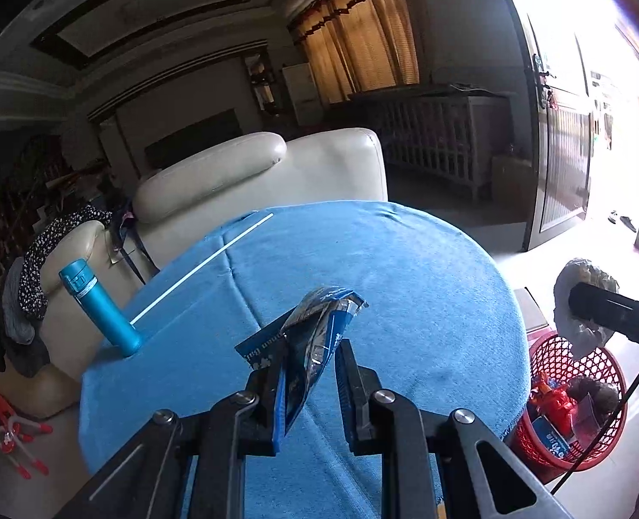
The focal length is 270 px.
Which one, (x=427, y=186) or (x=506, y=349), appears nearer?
(x=506, y=349)

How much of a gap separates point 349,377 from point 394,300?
0.29m

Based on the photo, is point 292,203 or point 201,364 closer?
point 201,364

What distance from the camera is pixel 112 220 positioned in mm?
654

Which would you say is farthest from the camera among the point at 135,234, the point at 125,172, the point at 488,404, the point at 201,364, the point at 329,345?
the point at 125,172

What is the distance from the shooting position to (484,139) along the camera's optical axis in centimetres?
137.8

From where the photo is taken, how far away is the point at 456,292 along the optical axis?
1.125ft

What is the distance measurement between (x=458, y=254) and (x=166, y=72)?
4391 mm

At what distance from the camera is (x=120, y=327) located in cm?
37.2

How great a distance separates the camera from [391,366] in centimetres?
27.7

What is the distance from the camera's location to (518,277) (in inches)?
40.95

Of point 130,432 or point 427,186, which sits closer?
point 130,432

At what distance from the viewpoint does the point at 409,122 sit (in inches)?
71.66

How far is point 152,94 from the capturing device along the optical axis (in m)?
2.87

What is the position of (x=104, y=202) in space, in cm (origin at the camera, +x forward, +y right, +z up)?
(259.8, -284.5, 82.7)

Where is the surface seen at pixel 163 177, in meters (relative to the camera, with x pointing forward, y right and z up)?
(0.627, -0.436, 0.241)

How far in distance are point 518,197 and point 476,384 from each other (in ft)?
5.71

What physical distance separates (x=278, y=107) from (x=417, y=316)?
4357 mm

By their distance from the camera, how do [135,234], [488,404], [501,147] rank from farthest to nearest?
[501,147] → [135,234] → [488,404]

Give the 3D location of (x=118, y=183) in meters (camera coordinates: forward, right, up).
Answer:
(3.181, -3.153, 1.279)

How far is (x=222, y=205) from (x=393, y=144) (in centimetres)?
193.3

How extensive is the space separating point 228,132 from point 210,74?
1071 mm

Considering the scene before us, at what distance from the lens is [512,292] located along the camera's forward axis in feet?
1.01
